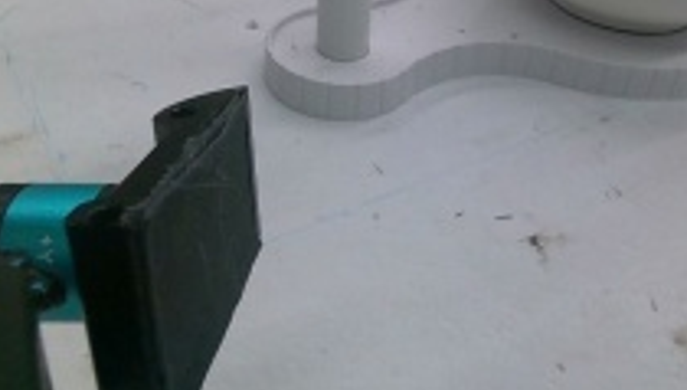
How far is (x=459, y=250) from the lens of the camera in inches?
8.61

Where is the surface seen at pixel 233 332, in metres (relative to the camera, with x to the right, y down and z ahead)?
(-0.028, 0.036, 0.197)

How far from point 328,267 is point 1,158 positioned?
0.376ft

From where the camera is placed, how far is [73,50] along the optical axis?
29.0 cm

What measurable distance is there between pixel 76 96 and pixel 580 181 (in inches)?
7.24

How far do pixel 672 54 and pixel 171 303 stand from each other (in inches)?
10.36

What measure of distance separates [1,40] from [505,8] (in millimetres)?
207

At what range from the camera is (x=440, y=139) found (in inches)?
10.12

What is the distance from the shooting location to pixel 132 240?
75mm

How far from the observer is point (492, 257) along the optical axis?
0.713ft

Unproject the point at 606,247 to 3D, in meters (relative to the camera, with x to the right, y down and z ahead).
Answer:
(0.084, 0.017, 0.221)

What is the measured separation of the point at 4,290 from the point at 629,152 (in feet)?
0.76

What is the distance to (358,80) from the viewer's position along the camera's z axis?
259 millimetres

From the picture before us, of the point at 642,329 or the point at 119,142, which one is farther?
the point at 119,142

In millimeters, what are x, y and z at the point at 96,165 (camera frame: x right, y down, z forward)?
(-79, -10, 242)

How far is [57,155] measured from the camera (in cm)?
24.4

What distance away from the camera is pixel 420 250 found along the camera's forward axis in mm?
218

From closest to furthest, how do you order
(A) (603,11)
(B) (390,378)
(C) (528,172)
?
(B) (390,378) → (C) (528,172) → (A) (603,11)

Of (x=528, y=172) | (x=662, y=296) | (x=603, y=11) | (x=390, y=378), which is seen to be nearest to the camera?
(x=390, y=378)

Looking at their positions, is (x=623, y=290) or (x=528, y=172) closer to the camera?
(x=623, y=290)

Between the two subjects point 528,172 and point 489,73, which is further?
point 489,73

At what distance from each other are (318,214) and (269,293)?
1.32 inches

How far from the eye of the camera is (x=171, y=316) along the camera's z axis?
8.1 centimetres
